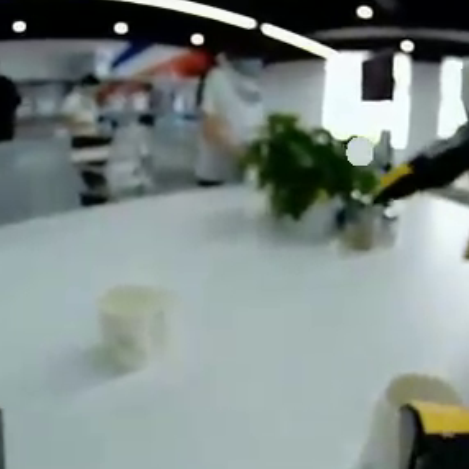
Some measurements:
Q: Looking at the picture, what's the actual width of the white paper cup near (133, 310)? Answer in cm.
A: 7.7 centimetres.
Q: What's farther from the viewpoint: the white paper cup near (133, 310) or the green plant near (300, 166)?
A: The green plant.
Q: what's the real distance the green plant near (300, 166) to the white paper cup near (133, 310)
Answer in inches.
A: 20.9 inches.
